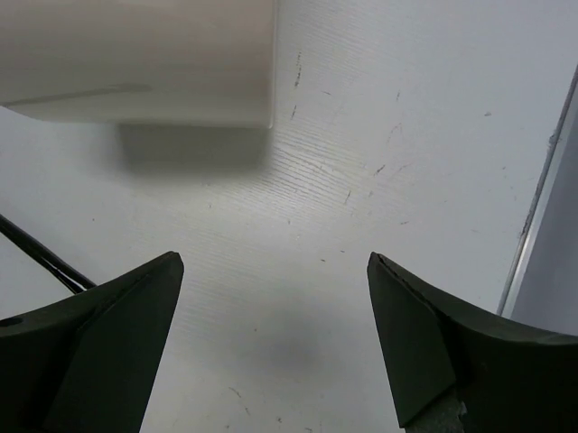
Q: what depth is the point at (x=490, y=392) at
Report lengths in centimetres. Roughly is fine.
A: Its depth is about 6 cm.
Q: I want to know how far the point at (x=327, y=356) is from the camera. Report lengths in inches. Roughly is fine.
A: 14 in from the camera.
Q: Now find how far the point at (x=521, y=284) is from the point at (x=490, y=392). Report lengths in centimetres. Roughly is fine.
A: Looks like 38 cm.
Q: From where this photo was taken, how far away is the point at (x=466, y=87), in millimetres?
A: About 369 mm.
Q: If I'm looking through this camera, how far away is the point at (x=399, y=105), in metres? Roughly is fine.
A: The camera is 0.37 m from the point at (x=399, y=105).
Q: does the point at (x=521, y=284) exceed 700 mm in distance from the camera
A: Nope
